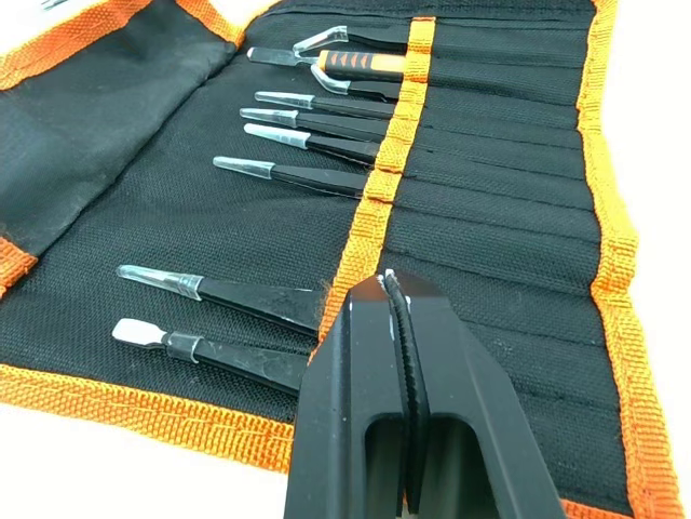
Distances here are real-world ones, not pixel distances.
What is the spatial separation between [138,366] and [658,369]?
0.400ft

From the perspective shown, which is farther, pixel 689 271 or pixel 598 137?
pixel 598 137

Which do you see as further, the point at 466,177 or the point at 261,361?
the point at 466,177

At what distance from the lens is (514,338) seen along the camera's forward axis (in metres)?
0.10

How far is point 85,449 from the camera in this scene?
0.294ft

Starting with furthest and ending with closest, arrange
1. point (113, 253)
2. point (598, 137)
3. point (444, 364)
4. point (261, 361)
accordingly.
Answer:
1. point (598, 137)
2. point (113, 253)
3. point (261, 361)
4. point (444, 364)

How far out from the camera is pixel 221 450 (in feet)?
0.29

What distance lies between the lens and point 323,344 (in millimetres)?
75

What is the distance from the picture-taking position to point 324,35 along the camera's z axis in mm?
186

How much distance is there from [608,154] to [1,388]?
0.19 metres

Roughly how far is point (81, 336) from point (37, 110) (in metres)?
0.08

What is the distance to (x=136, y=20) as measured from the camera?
167 millimetres

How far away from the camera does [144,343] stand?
4.08 inches

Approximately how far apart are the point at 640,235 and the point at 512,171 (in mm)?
41

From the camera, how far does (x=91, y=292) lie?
11.5 centimetres

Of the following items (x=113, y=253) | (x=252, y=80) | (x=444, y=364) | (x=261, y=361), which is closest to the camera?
(x=444, y=364)

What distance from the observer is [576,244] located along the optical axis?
0.11m

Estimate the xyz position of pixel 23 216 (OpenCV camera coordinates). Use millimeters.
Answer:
(-92, -12, 118)

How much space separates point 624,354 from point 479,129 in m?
0.09

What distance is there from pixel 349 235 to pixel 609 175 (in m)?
0.09

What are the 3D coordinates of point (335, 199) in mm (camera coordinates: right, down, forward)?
(-3, -18, 131)

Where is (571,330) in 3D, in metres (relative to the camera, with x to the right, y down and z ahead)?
(0.054, 0.017, 0.101)

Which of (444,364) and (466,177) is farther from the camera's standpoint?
(466,177)
